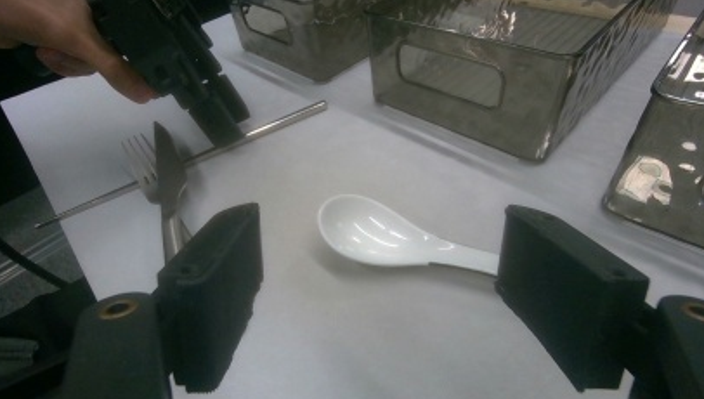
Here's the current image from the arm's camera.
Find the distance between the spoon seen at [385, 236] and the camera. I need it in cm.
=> 21.4
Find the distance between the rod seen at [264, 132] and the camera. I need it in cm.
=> 31.6
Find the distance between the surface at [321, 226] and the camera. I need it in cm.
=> 20.9
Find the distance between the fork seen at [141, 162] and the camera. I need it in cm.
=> 31.0
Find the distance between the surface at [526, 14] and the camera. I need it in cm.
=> 41.7
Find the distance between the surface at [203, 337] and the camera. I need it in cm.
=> 6.7
